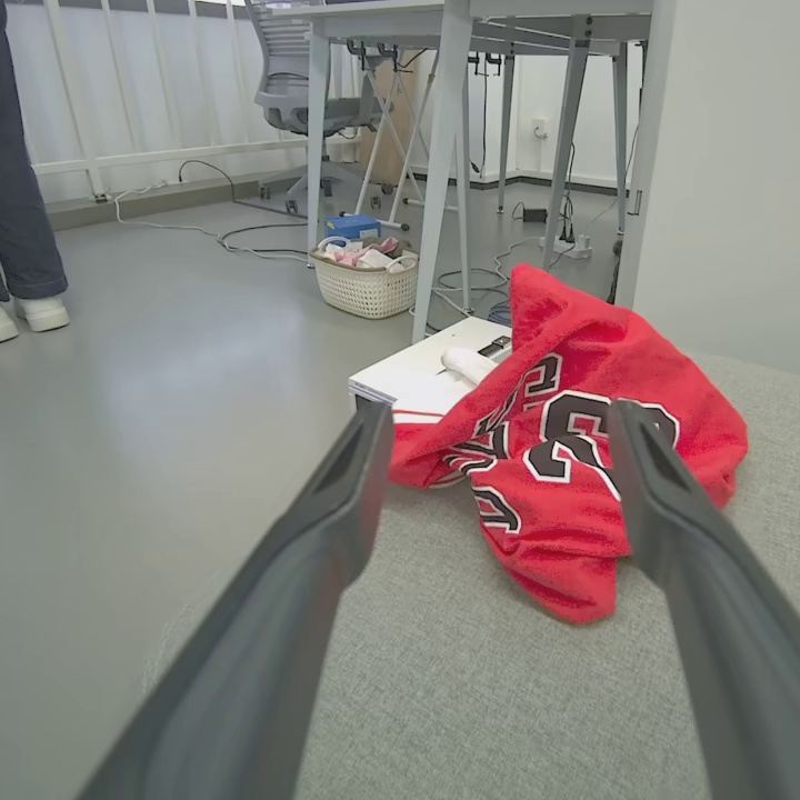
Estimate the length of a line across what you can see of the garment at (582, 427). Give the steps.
Physical size ≈ 15.5 cm
Edge pixels: (486, 539), (661, 338)
Size in the image = √((661 - 486)² + (539 - 338)²) = 267 px
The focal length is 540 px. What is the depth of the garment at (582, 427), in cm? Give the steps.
Depth = focal length · physical size / size in the image = 540 · 15.5 / 267 = 31.3 cm
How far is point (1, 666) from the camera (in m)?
0.64
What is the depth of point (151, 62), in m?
2.44
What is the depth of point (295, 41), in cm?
236.0
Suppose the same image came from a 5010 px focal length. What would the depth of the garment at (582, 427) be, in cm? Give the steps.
Depth = focal length · physical size / size in the image = 5010 · 15.5 / 267 = 290.8 cm
